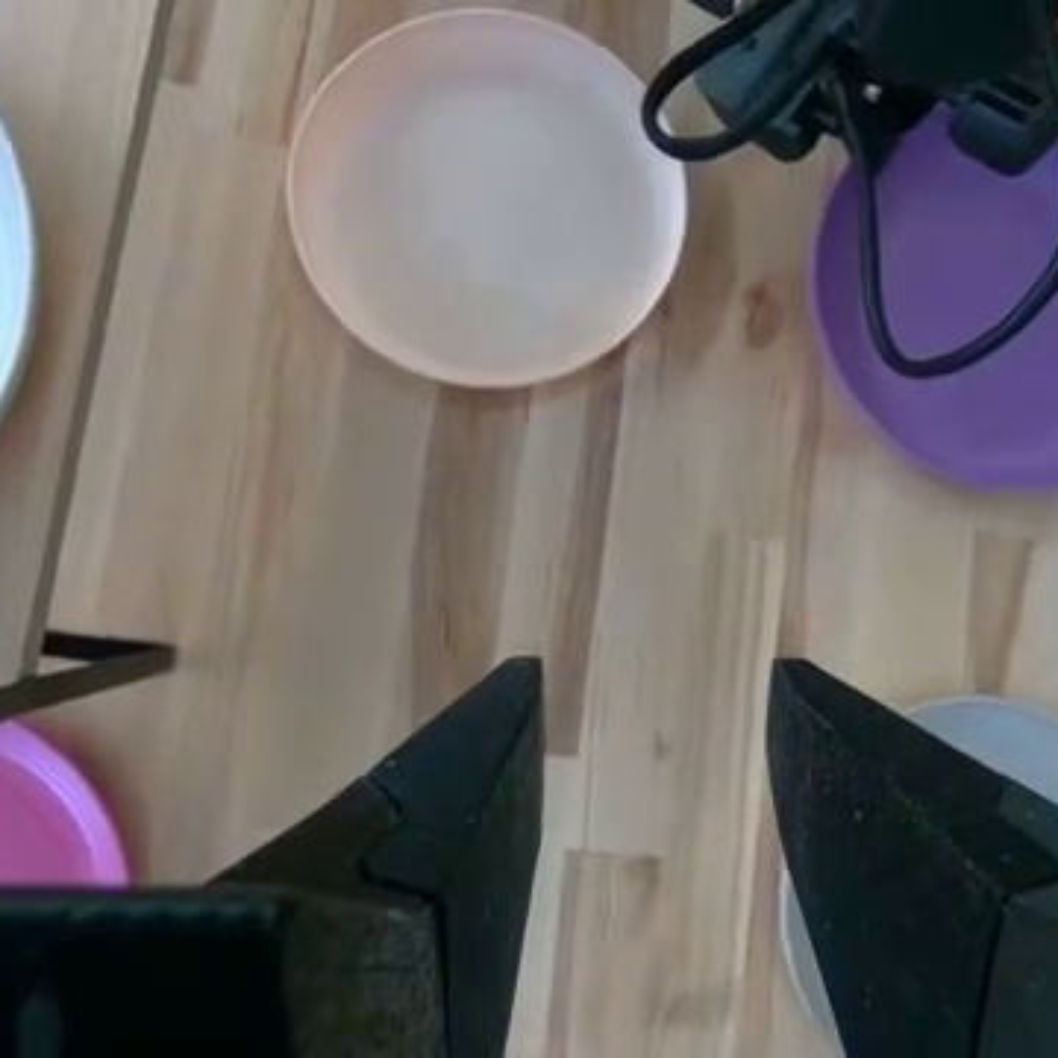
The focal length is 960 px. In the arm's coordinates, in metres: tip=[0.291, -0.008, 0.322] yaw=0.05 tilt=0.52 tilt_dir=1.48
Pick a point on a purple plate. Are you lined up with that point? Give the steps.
Purple plate: pixel (1024, 424)
Spot straight below the gripper: (548, 699)
Gap right in the picture ≈ 0.240 m
Gap up in the picture ≈ 0.136 m
Picture right, in the arm's axes = (cos(yaw), sin(yaw)) = (cos(0.05), sin(0.05)) = (0.999, 0.050)
Picture up, in the arm's axes = (-sin(yaw), cos(yaw)) = (-0.050, 0.999)
Move = gap right · picture right + gap up · picture up = 0.240 · (0.999, 0.050) + 0.136 · (-0.050, 0.999) = (0.233, 0.148) m
Goal = tip + move = (0.291, -0.008) + (0.233, 0.148) = (0.524, 0.140) m
Length of the move = √(0.233² + 0.148²) = 0.276 m
Lined up (within 0.02 m)? 0.276 ≥ 0.02, so no
